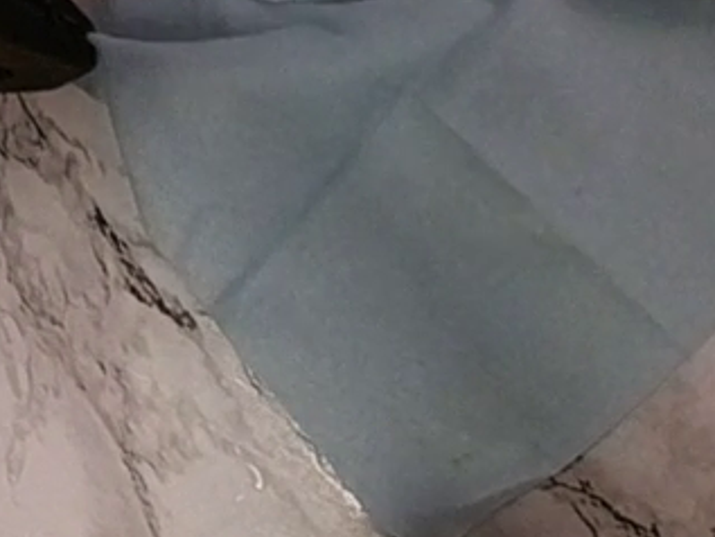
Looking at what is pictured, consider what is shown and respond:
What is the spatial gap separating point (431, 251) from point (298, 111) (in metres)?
0.033

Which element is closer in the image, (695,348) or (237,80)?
(695,348)

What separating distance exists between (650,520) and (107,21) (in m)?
0.134

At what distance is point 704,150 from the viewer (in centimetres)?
11.4

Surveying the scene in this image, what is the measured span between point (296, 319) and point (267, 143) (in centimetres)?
3.0

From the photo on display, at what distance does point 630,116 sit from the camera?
0.384ft

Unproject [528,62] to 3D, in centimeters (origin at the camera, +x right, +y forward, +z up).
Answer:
(2.7, 12.1, 3.4)

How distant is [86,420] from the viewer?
0.468ft

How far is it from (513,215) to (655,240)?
0.91 inches

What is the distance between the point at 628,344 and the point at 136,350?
8.6 cm

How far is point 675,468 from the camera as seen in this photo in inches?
4.51

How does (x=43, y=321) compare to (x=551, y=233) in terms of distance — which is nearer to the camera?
(x=551, y=233)

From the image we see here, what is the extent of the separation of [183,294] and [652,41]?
9.1 cm

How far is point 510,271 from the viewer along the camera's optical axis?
122 mm

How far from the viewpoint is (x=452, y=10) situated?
4.92 inches

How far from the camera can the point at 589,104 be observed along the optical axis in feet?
0.389

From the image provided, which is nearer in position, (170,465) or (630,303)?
(630,303)

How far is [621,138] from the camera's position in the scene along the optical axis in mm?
117

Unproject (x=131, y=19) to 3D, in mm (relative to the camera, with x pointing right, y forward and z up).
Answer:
(-45, 141, 47)

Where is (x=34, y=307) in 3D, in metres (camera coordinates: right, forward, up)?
(-0.064, 0.146, -0.008)

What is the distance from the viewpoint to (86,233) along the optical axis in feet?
0.469
